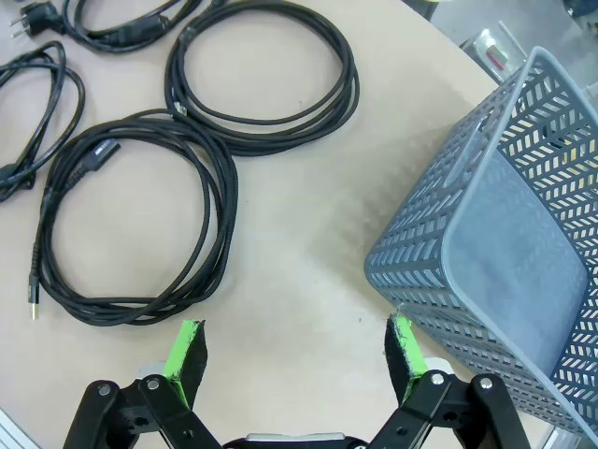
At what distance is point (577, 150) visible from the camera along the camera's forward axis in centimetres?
22.8

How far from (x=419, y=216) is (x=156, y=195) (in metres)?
0.191

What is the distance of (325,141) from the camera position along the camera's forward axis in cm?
27.6

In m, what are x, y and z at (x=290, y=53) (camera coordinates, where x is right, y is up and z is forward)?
(-0.008, 0.164, 0.282)

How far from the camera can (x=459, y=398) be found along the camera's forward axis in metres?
0.091

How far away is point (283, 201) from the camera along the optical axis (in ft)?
0.861

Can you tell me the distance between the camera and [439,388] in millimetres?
90

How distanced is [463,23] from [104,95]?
4.644ft

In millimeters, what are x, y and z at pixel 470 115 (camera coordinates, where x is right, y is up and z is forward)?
(150, 101, 258)

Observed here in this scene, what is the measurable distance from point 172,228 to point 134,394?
0.166 meters

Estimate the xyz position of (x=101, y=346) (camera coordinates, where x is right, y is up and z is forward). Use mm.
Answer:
(-153, -89, 221)

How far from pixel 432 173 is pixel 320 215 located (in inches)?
3.81

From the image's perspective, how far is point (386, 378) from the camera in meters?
0.258

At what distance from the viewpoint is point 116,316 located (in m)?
0.210

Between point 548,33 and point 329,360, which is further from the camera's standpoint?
point 548,33

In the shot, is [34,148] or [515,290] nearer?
[34,148]

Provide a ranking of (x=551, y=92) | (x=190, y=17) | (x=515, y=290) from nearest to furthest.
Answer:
1. (x=551, y=92)
2. (x=190, y=17)
3. (x=515, y=290)

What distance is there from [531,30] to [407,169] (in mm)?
1704

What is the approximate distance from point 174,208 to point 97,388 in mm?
177

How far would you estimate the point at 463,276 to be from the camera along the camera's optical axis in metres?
0.280

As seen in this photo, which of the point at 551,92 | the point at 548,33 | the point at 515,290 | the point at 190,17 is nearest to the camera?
the point at 551,92

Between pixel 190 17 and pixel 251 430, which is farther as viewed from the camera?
pixel 190 17

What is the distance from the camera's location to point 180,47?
0.251 metres
